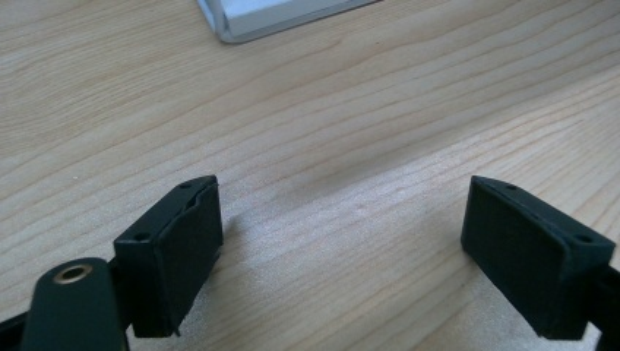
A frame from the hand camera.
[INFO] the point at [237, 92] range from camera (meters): 0.135
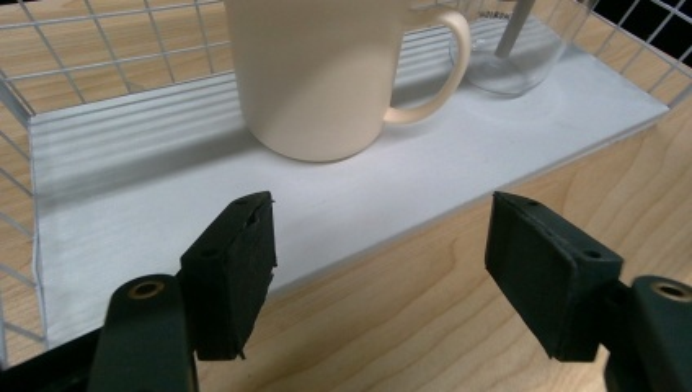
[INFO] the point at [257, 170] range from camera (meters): 0.190
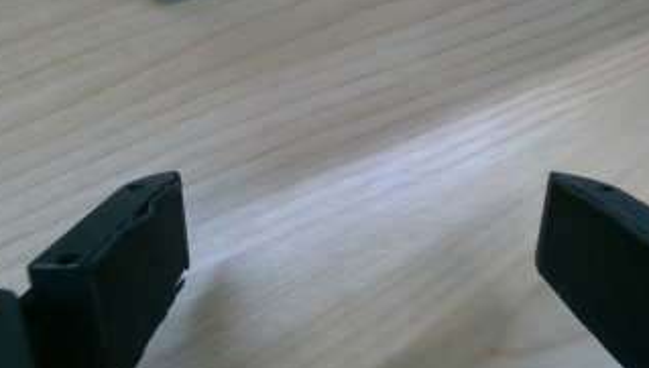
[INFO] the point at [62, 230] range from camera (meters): 0.118
